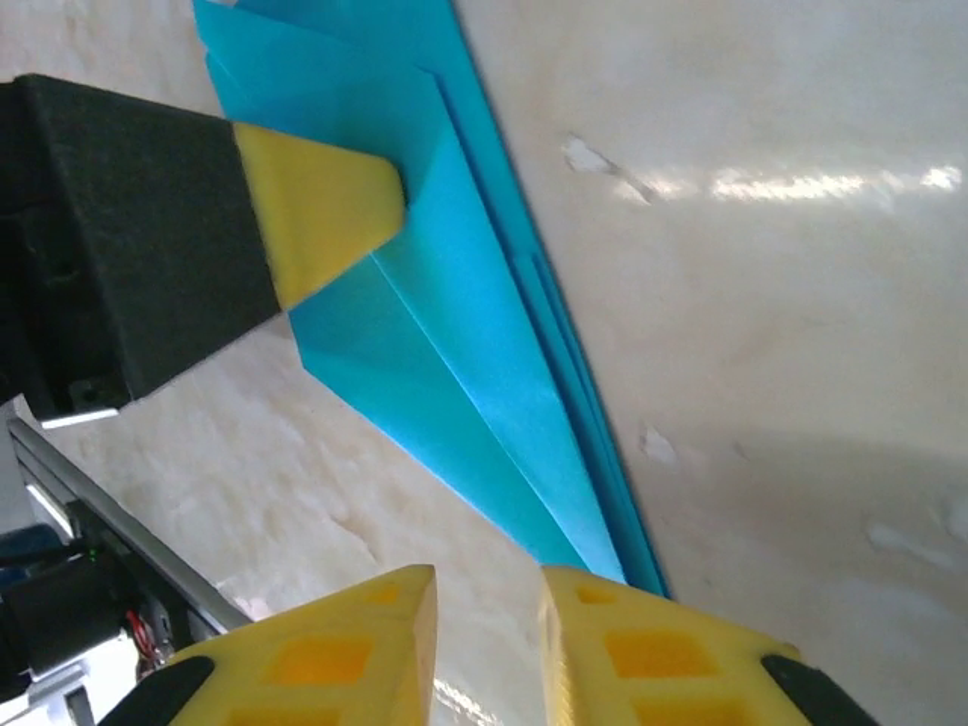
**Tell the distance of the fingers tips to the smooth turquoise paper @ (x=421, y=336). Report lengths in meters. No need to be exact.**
Roughly 0.07 m.

